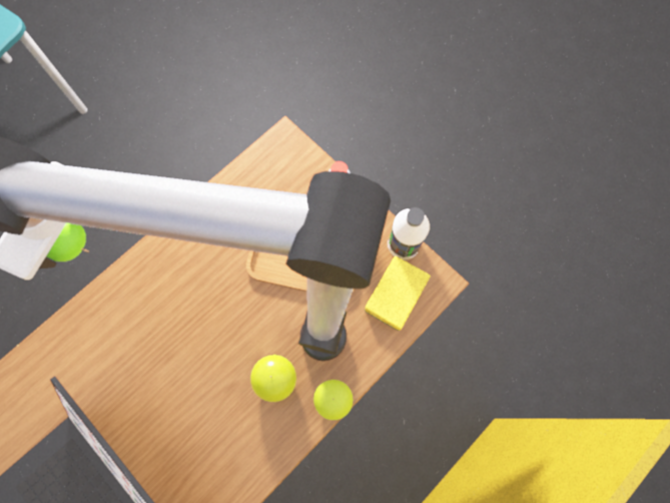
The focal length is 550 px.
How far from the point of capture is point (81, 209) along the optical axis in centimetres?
44.8

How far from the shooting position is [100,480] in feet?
3.008

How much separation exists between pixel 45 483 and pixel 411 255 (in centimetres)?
73.4

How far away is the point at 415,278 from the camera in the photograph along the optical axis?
1.003 meters

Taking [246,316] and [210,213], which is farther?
[246,316]

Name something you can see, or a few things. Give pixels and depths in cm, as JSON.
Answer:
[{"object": "bottle", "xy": [408, 233], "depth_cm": 92.9}, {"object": "sponge", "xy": [397, 293], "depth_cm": 99.4}]

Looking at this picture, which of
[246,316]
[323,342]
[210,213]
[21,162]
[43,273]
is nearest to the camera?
[210,213]

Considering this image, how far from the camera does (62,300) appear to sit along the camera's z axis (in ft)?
6.049

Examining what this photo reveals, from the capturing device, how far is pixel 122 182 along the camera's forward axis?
0.442 metres

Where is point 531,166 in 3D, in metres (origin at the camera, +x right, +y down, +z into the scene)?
(0.720, -0.310, 1.996)

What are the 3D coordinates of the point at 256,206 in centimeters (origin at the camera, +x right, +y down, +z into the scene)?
(-5.8, -3.3, 40.6)

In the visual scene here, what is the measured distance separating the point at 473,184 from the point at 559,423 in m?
0.977

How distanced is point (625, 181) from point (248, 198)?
194.3cm

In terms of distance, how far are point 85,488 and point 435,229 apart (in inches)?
53.18

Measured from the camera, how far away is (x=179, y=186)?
431 mm

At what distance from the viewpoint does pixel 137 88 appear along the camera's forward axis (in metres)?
2.080

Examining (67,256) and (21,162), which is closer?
(21,162)

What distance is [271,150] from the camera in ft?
3.637
